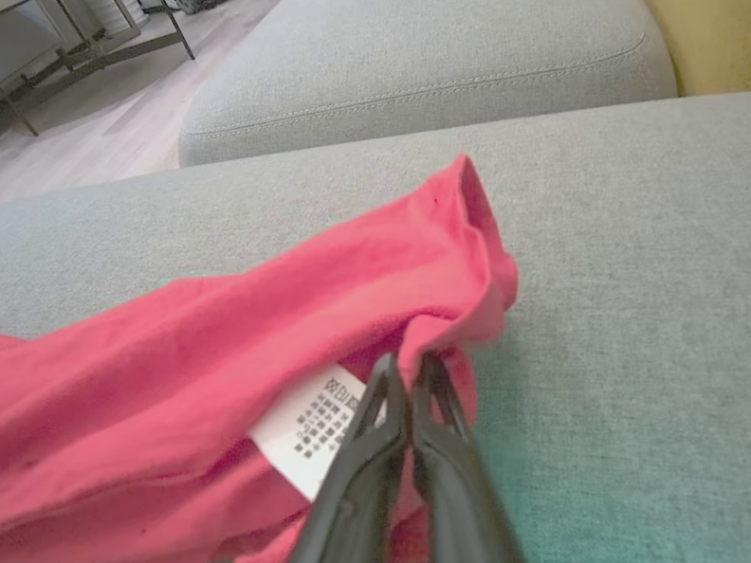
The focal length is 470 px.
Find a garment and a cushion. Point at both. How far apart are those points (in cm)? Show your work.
Garment: at (50, 456), depth ≈ 12.7 cm
Cushion: at (413, 39), depth ≈ 48.4 cm
Offset across the image ≈ 35.7 cm
Depth offset = 48.4 - 12.7 = 35.7 cm
Total distance = sqrt(offset across the image^2 + depth offset^2) = sqrt(35.7^2 + 35.7^2) = 50.5 cm
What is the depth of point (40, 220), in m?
0.381
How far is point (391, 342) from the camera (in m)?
0.112
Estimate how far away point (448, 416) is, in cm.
8.6
